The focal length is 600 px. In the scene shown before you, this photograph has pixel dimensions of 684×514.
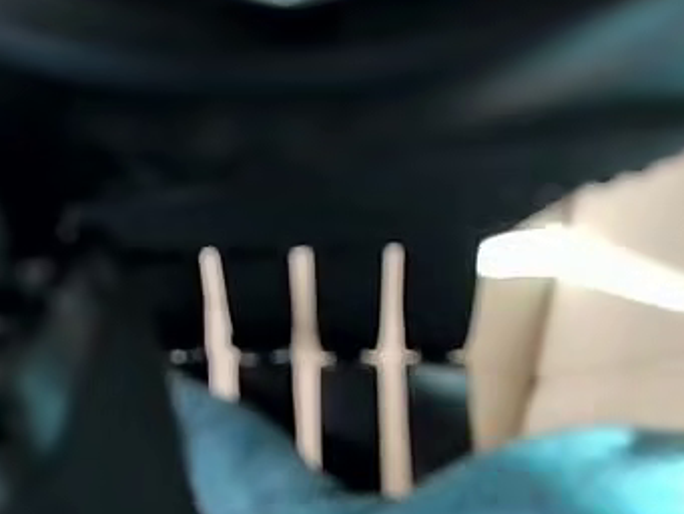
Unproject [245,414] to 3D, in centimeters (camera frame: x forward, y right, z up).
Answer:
(10.8, -1.8, -2.9)

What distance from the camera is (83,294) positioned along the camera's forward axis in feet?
0.202

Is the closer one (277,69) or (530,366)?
(277,69)

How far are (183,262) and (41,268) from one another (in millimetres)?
38

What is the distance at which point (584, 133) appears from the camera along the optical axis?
0.211 feet

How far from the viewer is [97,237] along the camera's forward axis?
66 millimetres

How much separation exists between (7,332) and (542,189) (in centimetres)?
6.0

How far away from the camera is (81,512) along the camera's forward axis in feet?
0.200

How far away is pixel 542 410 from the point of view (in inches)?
16.36

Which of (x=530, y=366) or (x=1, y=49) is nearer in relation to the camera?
(x=1, y=49)

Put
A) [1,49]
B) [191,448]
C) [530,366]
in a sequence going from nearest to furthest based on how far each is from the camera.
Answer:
1. [1,49]
2. [191,448]
3. [530,366]

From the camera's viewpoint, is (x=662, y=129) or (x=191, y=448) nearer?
(x=662, y=129)

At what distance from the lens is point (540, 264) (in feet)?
1.459

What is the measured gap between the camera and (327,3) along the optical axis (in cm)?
5.3

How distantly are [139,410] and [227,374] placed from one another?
0.154 feet

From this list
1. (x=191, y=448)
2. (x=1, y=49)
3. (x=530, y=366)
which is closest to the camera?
(x=1, y=49)

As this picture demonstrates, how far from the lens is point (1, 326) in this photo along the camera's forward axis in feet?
0.198

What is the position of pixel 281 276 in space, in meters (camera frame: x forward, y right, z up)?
(0.104, -0.010, -0.004)

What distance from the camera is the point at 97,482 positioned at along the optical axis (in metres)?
0.062

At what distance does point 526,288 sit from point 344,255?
14.37 inches

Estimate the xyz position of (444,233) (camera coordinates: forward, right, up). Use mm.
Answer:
(79, 13, 3)

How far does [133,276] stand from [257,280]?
0.038 meters
